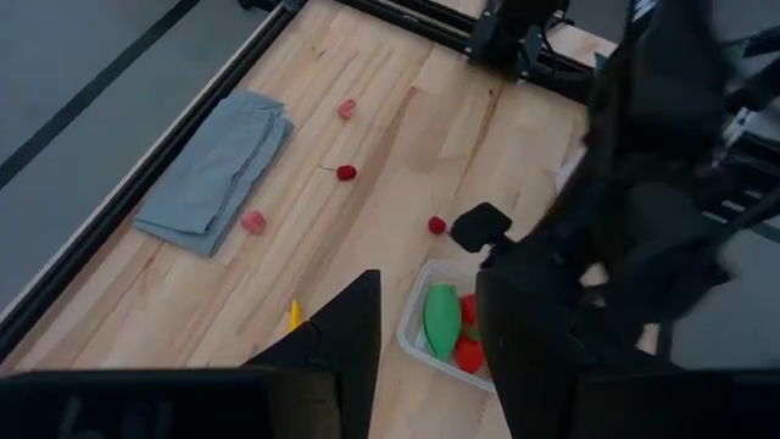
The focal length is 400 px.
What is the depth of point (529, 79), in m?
0.71
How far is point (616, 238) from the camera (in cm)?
24.6
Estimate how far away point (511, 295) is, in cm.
8.8
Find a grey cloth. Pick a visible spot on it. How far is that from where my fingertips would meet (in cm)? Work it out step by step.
Where the fingertips would meet: pixel (429, 292), depth ≈ 11.0 cm
Grey cloth: pixel (204, 187), depth ≈ 53.8 cm
Ahead = object depth - fingertip depth = 53.8 - 11.0 = 42.8 cm
Right of the fingertips ≈ -26.8 cm
Down from the fingertips ≈ -6.8 cm
Straight-line distance = √(ahead² + right² + down²) = √(42.8² + (-26.8)² + (-6.8)²) = 51.0 cm
